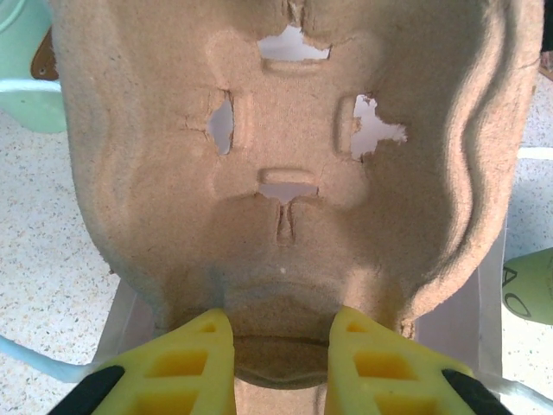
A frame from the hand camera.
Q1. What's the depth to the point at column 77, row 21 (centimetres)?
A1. roughly 6.5 cm

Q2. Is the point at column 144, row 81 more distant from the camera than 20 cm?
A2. no

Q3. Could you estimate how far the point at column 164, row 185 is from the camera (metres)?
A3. roughly 0.091 m

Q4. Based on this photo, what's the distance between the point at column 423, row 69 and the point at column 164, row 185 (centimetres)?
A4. roughly 7.4 cm

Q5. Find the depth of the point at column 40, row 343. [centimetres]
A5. roughly 32.7 cm

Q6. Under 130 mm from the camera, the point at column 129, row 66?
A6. yes

